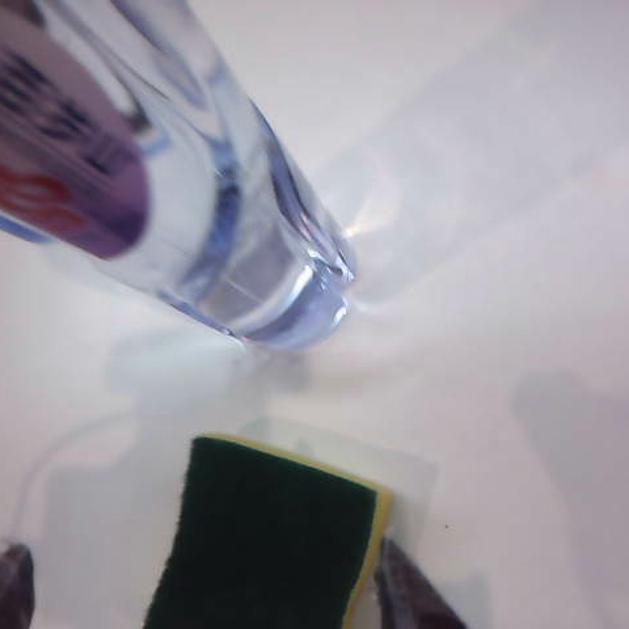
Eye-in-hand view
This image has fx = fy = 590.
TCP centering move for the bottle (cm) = 1.9 left, 5.7 up
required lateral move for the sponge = right
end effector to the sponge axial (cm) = 7.0
